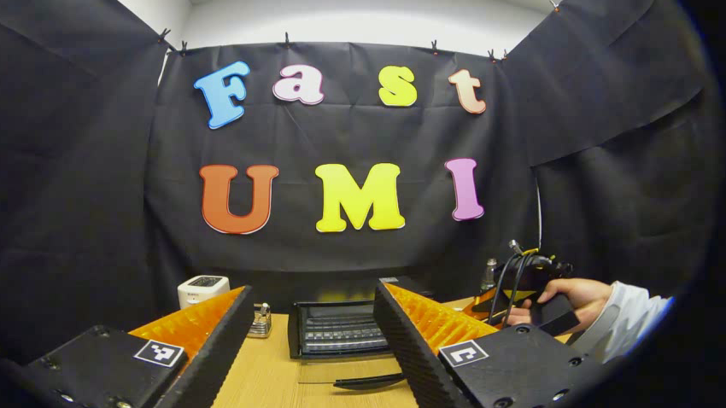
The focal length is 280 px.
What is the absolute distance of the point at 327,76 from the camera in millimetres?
1096

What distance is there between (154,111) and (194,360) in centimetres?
123.7

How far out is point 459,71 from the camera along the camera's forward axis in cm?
119.0

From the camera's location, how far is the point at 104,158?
0.59m

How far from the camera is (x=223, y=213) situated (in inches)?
36.04

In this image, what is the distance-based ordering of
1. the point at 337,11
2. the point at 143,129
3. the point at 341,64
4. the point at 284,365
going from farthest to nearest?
1. the point at 337,11
2. the point at 341,64
3. the point at 143,129
4. the point at 284,365

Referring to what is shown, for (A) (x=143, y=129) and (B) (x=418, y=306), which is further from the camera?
(A) (x=143, y=129)

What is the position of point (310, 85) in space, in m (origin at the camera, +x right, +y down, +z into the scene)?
(-0.217, -0.581, 1.064)

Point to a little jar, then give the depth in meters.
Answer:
[263,321], 0.660 meters

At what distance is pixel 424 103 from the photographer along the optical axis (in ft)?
3.80

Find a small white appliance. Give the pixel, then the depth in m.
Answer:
(202,288), 0.613 m

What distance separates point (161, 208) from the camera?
32.95 inches

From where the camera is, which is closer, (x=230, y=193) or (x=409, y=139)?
(x=230, y=193)

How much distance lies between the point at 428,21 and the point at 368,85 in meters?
1.09

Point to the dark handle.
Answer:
[370,381]

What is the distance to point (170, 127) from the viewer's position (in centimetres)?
86.7

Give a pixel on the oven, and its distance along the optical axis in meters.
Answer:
[334, 328], 0.675 meters

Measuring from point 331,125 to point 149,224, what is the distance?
870 millimetres

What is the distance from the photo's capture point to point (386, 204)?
1.06m

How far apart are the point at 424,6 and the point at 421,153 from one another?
62.62 inches

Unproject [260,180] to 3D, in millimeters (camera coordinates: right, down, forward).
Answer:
(-383, -95, 964)
